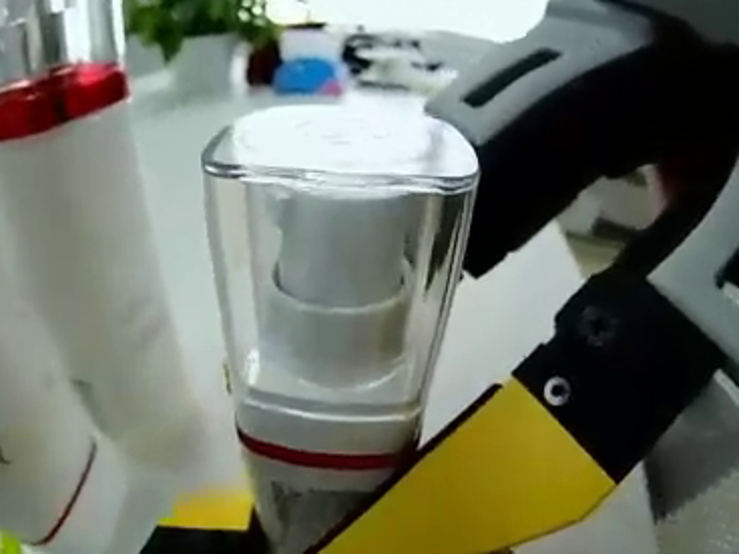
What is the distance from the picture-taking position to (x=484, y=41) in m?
1.811

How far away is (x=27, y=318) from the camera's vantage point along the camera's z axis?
7.4cm

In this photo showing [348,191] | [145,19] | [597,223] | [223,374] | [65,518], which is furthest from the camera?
[597,223]

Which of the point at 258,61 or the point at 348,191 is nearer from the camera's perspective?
the point at 348,191

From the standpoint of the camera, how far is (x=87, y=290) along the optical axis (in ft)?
0.288

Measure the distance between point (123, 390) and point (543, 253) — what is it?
0.876 ft

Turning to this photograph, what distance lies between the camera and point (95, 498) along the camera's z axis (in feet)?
0.298

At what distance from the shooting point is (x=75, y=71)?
0.072m

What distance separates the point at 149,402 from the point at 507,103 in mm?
128

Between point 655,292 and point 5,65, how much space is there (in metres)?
0.127

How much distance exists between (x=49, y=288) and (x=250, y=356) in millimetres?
65

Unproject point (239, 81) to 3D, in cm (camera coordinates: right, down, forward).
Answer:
(-27.1, -43.7, 83.9)

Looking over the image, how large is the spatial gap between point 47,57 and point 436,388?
17.7cm

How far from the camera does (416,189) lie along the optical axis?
4.6 centimetres

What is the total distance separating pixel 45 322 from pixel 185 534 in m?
0.062

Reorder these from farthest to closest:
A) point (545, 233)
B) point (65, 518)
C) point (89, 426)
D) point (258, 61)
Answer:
point (258, 61), point (545, 233), point (89, 426), point (65, 518)

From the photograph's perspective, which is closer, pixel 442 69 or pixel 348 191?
pixel 348 191

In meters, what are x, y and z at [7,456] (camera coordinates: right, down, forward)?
(-0.075, 0.037, 0.059)

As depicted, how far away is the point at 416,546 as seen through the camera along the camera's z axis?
0.161 feet

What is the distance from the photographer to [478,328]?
0.691 ft

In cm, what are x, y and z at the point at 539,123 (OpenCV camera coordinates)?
(3.4, -3.0, 7.5)

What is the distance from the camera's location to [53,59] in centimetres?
6.7
